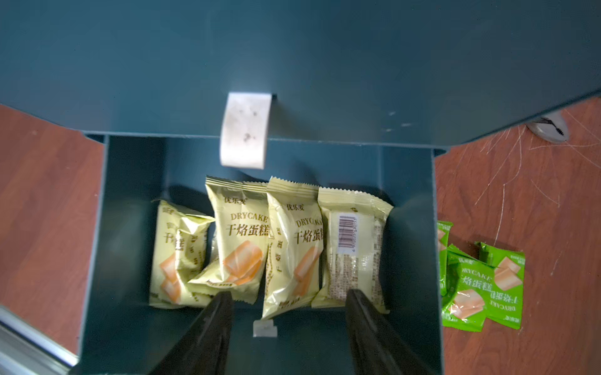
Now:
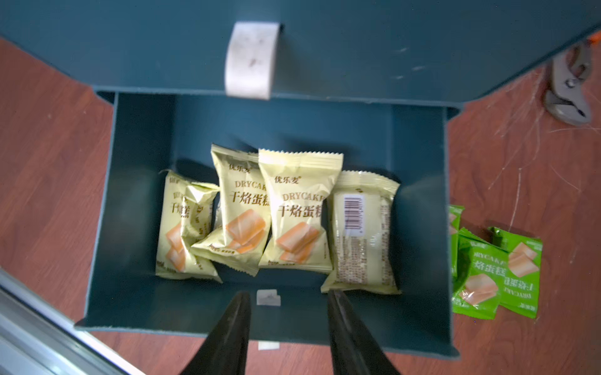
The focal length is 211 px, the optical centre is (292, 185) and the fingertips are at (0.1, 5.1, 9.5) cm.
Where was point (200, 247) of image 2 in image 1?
[197, 282]
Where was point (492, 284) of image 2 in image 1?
[479, 299]
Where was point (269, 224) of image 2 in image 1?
[265, 253]
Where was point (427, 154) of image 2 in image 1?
[417, 183]
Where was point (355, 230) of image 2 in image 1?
[348, 248]
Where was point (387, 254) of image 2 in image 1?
[378, 274]
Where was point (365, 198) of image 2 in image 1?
[359, 217]
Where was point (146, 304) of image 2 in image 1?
[142, 339]
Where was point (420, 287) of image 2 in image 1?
[410, 304]
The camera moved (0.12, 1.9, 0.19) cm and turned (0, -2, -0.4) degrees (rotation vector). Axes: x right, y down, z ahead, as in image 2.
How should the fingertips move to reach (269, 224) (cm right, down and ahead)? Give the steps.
Match in image 1: (265, 253)
Lens distortion: small, but non-square pixels can throw off triangulation
Depth by eye: about 14.6 cm
Right of the camera: about -1.6 cm
Down from the camera: about 2.5 cm
Offset = (right, down, depth) - fingertips = (-1.6, 2.5, 14.6) - (0.1, 5.1, 9.5) = (-1.7, -2.6, 5.1) cm
Between the fingers? no
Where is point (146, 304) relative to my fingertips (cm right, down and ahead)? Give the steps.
Match in image 1: (142, 339)
Lens distortion: small
Corrected for the turn = (142, 339) rotated by (0, 2, 0.4) degrees = (152, 334)
Shift in y = 334 - 304 = 30 px
Pixels from centre = 334 - 185 = 149 px
Depth = (focal length * move down - pixels from centre * move ahead) / shift = (211 * 1.9 - 149 * 0.19) / 30 = (400.9 - 28.31) / 30 = 372.59 / 30 = 12.4 cm
Right of the camera: about -8.5 cm
Down from the camera: about 6.6 cm
Offset = (right, down, depth) - fingertips = (-8.5, 6.6, 12.4) - (0.1, 5.1, 9.5) = (-8.6, 1.5, 2.9) cm
Between the fingers? no
